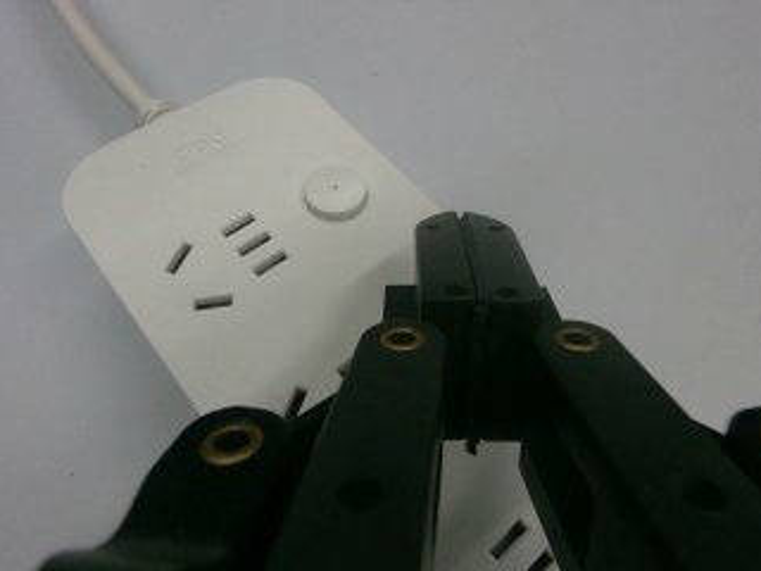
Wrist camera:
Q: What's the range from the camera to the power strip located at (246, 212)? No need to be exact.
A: approx. 0.12 metres
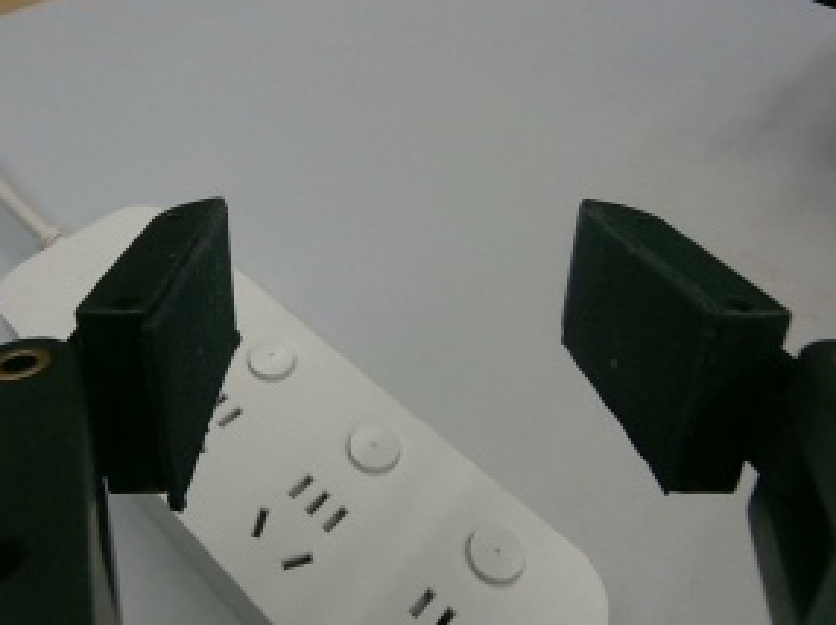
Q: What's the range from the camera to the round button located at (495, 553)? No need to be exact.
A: approx. 0.16 metres
